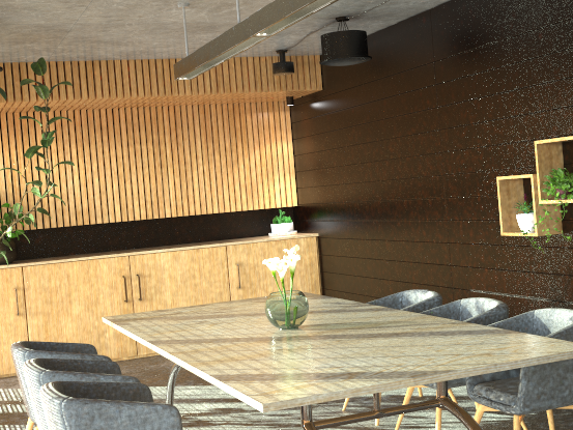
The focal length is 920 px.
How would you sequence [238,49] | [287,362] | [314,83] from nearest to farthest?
[287,362]
[238,49]
[314,83]

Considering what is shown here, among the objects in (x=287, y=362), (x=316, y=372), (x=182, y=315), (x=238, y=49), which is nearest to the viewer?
(x=316, y=372)

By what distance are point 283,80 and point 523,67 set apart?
4128 mm

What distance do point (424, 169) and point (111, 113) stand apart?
14.2ft

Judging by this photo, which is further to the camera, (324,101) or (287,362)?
(324,101)

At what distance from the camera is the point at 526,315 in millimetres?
6077

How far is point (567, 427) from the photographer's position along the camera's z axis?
6567mm

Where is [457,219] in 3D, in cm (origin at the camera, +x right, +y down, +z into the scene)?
(163, 4, 873)

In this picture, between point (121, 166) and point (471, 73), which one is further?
point (121, 166)

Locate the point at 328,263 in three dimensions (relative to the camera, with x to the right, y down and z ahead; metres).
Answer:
(0.54, 0.62, 11.64)

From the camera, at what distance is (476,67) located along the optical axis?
8.21 m

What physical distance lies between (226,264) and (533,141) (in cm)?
493

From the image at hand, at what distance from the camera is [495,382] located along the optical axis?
5876mm

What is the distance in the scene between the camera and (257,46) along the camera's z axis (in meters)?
10.3

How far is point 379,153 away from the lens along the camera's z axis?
33.1ft

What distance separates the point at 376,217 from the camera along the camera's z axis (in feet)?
33.8

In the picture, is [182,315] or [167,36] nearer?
[182,315]

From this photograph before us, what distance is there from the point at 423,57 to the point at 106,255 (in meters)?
4.43

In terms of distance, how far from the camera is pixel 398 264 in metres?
9.91

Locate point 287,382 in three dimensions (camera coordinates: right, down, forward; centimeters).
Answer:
(1, 80, 440)

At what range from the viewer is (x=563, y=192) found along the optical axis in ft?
22.5

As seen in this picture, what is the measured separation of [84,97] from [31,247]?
86.9 inches

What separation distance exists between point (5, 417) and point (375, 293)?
4240mm
